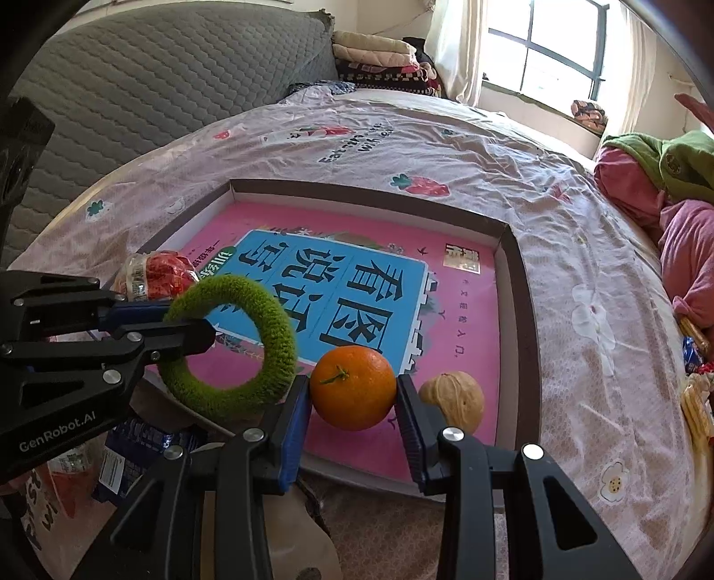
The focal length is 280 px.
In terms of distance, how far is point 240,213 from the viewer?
0.267 m

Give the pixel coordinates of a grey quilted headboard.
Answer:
(156, 67)

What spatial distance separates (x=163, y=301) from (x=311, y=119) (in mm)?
592

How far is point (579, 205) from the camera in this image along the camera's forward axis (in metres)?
0.334

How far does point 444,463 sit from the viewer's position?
70 mm

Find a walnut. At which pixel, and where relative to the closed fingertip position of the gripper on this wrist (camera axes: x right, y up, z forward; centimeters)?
(453,402), offset (4.3, -0.3, -1.8)

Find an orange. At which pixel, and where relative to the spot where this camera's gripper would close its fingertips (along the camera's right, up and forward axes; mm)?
(353, 386), offset (-2, 7, -23)

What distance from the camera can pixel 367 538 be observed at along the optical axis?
9.4 cm

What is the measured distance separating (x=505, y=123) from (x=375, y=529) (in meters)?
1.415

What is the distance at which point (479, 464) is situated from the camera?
0.204 feet

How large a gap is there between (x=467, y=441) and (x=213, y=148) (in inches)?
22.83

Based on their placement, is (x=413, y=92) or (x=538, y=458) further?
(x=413, y=92)

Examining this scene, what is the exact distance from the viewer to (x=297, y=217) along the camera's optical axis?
0.258 meters

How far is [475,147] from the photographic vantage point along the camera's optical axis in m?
0.436

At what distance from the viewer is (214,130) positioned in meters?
0.495

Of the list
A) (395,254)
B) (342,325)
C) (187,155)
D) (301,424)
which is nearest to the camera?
(301,424)

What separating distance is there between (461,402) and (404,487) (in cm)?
4.8

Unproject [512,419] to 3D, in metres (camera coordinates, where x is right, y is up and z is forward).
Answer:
(0.084, -0.057, 0.120)

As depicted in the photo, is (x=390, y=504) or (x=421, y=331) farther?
(x=421, y=331)

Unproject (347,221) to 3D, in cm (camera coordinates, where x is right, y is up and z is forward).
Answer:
(-0.7, 8.6, 25.1)
